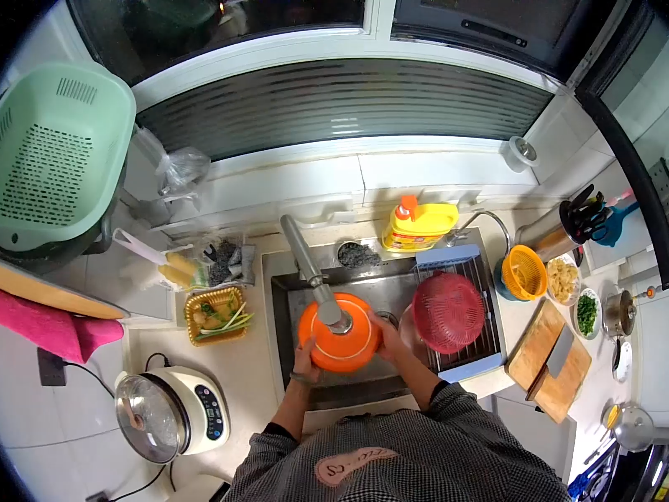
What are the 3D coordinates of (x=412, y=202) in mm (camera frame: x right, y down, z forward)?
(149, -96, 479)

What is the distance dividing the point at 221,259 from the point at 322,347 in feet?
1.094

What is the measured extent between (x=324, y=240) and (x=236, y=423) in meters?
0.571

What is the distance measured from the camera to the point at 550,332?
574mm

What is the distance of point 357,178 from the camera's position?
635 mm

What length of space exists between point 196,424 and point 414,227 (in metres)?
0.731

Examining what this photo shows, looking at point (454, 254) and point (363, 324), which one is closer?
point (363, 324)

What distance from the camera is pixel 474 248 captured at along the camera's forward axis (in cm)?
71.7

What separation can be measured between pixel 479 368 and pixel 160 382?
0.944 metres

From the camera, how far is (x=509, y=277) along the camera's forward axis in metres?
0.575

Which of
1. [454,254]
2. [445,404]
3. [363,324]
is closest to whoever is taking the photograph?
[445,404]

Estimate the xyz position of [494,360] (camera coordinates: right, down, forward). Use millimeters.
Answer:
(469, 320, 598)

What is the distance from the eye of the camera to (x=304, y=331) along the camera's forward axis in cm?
56.6

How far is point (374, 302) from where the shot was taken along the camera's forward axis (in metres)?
0.853

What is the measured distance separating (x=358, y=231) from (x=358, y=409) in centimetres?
47.4

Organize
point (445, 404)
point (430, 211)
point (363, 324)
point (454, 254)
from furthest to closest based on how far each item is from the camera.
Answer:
point (454, 254)
point (363, 324)
point (430, 211)
point (445, 404)

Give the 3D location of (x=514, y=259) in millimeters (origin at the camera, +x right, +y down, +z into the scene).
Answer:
(540, 20, 638)

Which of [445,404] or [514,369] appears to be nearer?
[445,404]

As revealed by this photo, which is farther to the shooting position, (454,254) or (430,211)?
(454,254)

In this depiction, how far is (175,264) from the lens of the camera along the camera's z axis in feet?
1.204

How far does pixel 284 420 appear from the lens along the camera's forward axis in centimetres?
44.5

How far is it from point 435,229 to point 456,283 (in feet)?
0.756

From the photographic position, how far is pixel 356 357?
21.61 inches
